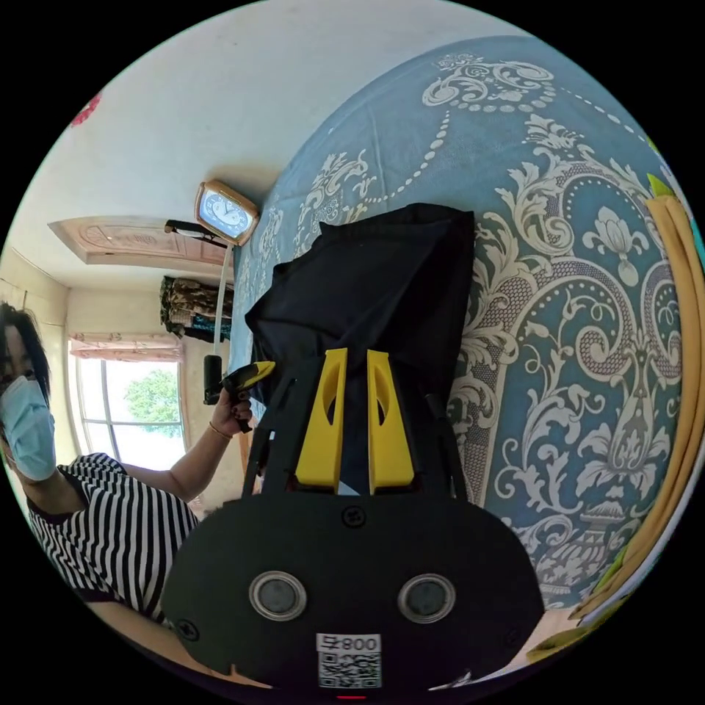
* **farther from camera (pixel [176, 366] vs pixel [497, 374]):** pixel [176, 366]
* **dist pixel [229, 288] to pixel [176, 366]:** 162.3 centimetres
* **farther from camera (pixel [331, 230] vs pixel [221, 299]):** pixel [221, 299]
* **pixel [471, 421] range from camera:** 15.3 centimetres
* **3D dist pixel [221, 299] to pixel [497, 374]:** 136.7 centimetres
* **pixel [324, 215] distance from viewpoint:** 36.5 centimetres
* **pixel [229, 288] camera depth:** 218.4 centimetres
